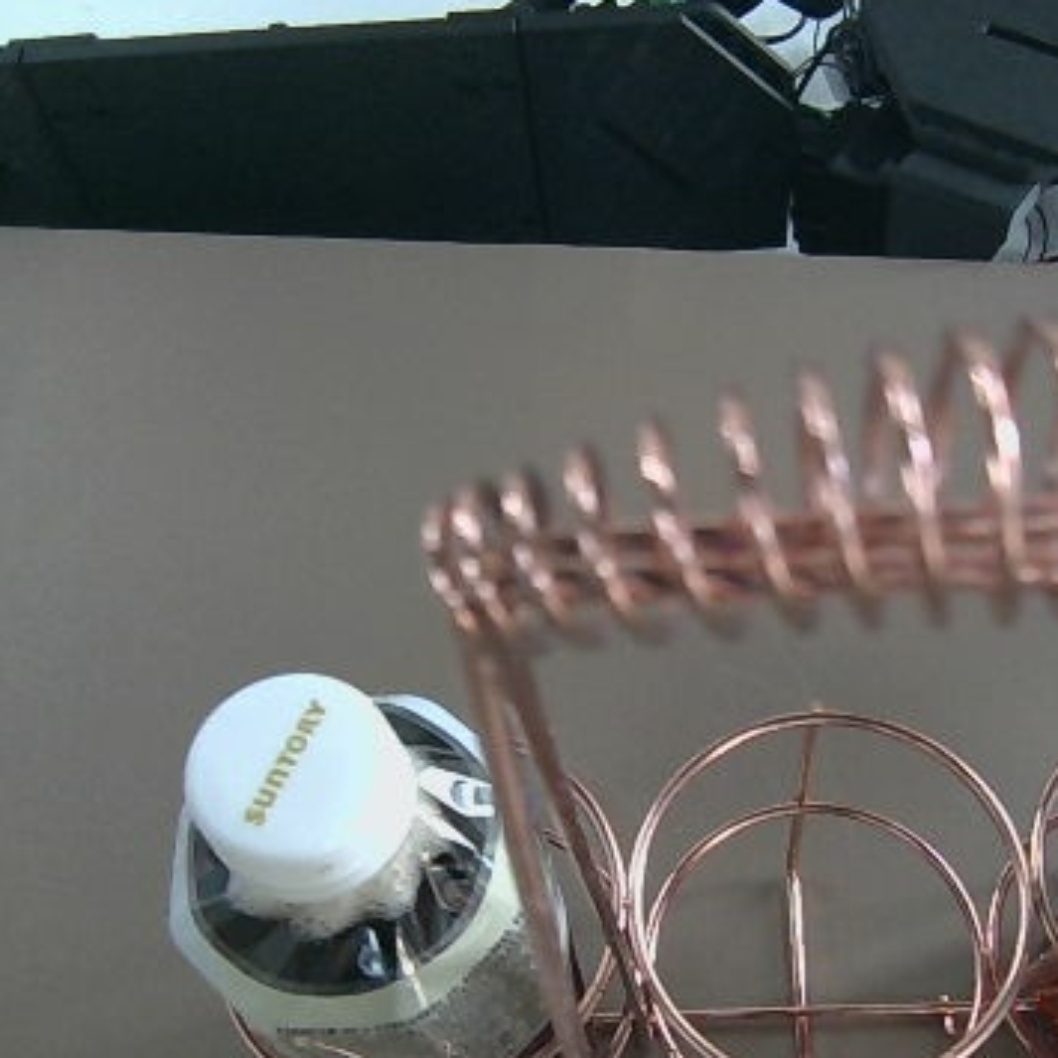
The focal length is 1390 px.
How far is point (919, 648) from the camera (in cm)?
45.5
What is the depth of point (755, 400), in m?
0.50
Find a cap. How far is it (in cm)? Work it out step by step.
Location: (299, 779)
Endpoints: (237, 692), (362, 881)
Apparent size = sqrt((362 - 237)^2 + (881 - 692)^2) = 227 px
Physical size: about 3.4 cm
Depth = focal length * physical size / apparent size = 1390 * 3.4 / 227 = 20.8 cm
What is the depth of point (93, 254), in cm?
53.2
